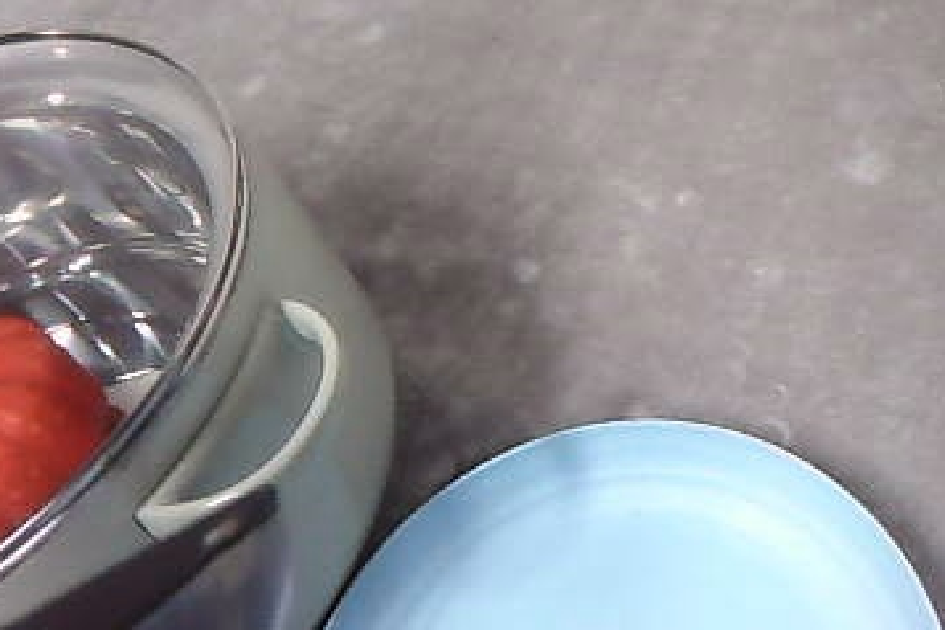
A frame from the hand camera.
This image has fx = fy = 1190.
If the wrist turned the camera away from the blue plate at (647, 623), would it be turning left or right?
Answer: left
Measuring x from the photo's centre, increasing to the left, is the lid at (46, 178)'s horizontal error positive or negative?
Answer: positive
When the gripper slides sideways to push the lid, which side of the gripper leads, right or left, from the camera's view?
Answer: left
